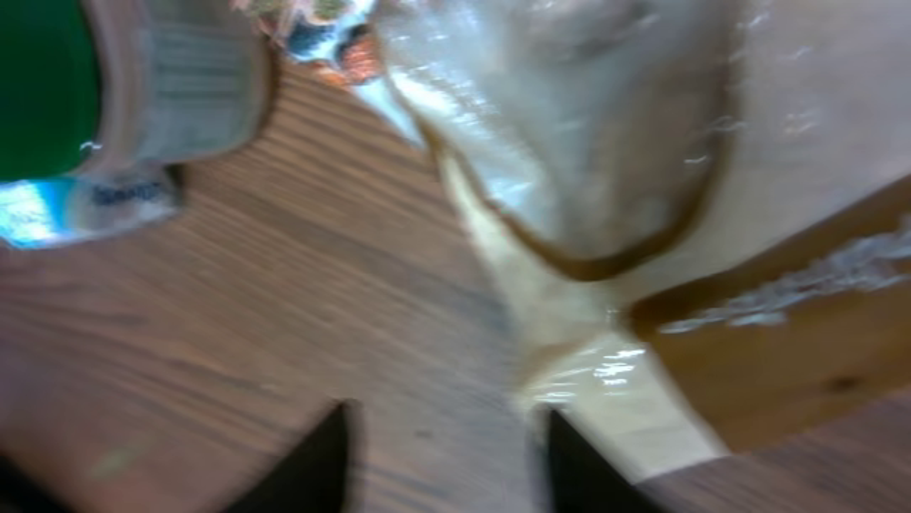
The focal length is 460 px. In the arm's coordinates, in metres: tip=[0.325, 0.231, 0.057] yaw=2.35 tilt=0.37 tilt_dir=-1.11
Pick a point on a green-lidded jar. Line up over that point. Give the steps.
Green-lidded jar: at (49, 57)
Going straight down, the gripper lands at: (519, 304)
Gap right in the picture ≈ -0.104 m
Gap up in the picture ≈ 0.073 m
Picture right, in the arm's axes = (cos(yaw), sin(yaw)) = (cos(2.35), sin(2.35)) = (-0.703, 0.711)
Picture up, in the arm's axes = (-sin(yaw), cos(yaw)) = (-0.711, -0.703)
Move = gap right × picture right + gap up × picture up = -0.104 × (-0.703, 0.711) + 0.073 × (-0.711, -0.703) = (0.021, -0.125) m
Target = tip + move = (0.325, 0.231) + (0.021, -0.125) = (0.346, 0.106) m
Length of the move = √(0.021² + (-0.125)²) = 0.127 m
Lined up before the move (within 0.02 m)? 0.127 ≥ 0.02, so no
